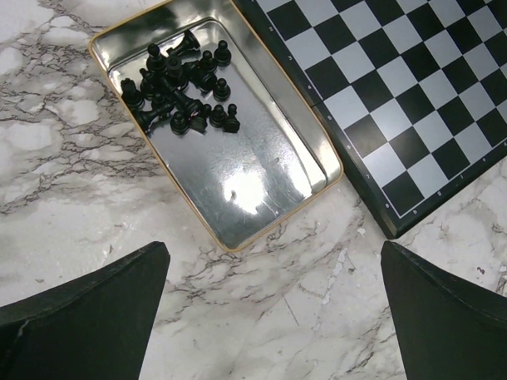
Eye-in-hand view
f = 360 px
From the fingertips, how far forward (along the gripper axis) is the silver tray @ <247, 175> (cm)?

About 14.4 centimetres.

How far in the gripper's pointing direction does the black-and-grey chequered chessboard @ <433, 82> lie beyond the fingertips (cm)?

About 23.7 centimetres.

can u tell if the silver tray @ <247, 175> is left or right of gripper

Left.

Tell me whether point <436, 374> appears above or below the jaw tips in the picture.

Below.

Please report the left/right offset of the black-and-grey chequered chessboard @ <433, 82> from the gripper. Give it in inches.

Right by 5.9 inches.

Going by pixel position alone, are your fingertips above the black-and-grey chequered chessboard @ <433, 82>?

No.

